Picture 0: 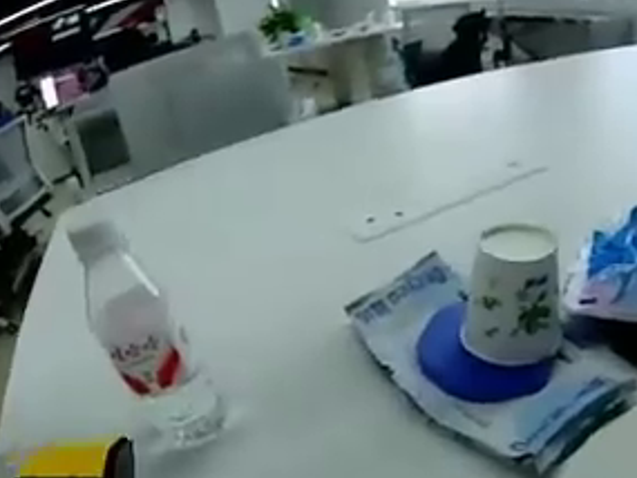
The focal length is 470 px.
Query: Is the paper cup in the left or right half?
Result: Right.
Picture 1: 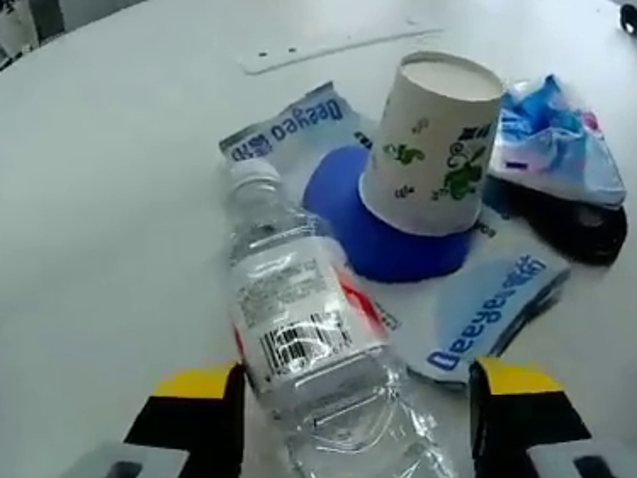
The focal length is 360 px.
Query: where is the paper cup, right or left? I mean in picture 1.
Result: Right.
